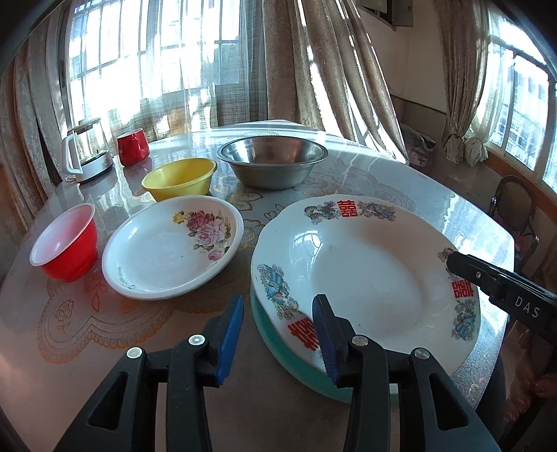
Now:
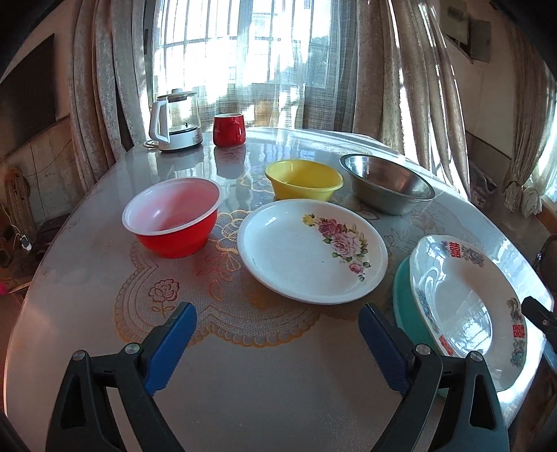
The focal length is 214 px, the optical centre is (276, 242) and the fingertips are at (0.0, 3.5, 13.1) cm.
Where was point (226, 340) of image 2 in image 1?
[100, 345]
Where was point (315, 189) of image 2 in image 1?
[182, 185]
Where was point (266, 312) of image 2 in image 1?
[128, 315]
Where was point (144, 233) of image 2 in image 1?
[41, 264]
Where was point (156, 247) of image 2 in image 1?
[56, 274]
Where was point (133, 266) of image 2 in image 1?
[47, 296]
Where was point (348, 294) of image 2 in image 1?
[192, 283]
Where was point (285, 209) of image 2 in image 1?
[153, 214]
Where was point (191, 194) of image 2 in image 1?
[81, 220]
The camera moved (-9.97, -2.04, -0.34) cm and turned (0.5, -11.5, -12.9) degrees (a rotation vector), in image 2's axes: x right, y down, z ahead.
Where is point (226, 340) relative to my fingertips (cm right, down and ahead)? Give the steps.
In image 1: (100, 345)
Lens distortion: too large to triangulate
Estimated depth ≈ 14.9 cm
Right of the camera ≈ -3.9 cm
Down from the camera ≈ 7.6 cm
Offset = (right, down, depth) - fingertips = (-3.9, 7.6, 14.9) - (0.0, 3.5, 13.1) = (-3.9, 4.1, 1.8) cm
Would closing now pinch that exact spot? no
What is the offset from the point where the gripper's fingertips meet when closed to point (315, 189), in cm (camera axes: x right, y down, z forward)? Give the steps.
In image 1: (182, 185)
Lens distortion: too large to triangulate
Estimated depth ≈ 25.7 cm
Right of the camera ≈ 4.9 cm
Down from the camera ≈ -6.5 cm
Offset = (right, down, depth) - fingertips = (4.9, -6.5, 25.7) - (0.0, 3.5, 13.1) = (4.9, -10.0, 12.6) cm
Would closing now pinch that exact spot? no
